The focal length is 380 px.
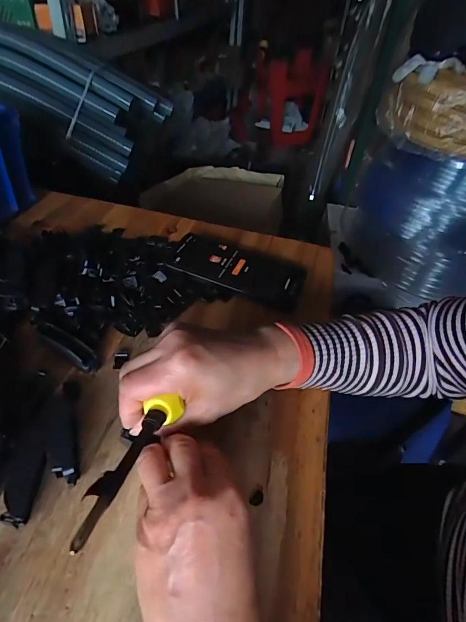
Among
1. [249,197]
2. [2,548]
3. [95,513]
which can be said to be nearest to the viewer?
[95,513]

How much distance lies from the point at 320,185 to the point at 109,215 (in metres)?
0.903

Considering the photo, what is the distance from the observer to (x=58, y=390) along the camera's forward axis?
0.321 meters

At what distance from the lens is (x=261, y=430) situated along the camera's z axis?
1.033 ft

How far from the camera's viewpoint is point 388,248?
0.867 m

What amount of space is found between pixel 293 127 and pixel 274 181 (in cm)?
147.8

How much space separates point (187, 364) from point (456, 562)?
0.908ft

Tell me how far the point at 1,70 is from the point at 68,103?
11.8 centimetres

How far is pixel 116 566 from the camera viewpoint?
0.239 m

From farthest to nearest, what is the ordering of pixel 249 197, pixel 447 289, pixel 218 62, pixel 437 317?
pixel 218 62 > pixel 249 197 > pixel 447 289 > pixel 437 317

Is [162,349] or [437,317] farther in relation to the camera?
[437,317]

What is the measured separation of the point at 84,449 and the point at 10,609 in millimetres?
100

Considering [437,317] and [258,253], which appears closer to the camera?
[437,317]

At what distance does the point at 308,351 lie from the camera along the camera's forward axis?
28.7 centimetres

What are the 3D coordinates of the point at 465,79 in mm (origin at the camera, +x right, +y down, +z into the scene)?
(405, -404, 659)

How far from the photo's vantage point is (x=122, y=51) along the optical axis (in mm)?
1039

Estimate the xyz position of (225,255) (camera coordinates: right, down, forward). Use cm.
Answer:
(-0.9, -6.9, 46.9)

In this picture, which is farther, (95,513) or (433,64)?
(433,64)

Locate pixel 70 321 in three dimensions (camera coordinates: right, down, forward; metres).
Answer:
(-0.158, 0.010, 0.366)

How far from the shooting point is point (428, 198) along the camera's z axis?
0.825 m

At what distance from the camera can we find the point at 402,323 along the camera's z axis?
0.342 metres

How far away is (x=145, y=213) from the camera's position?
557 millimetres

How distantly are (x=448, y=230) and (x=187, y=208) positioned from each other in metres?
0.670
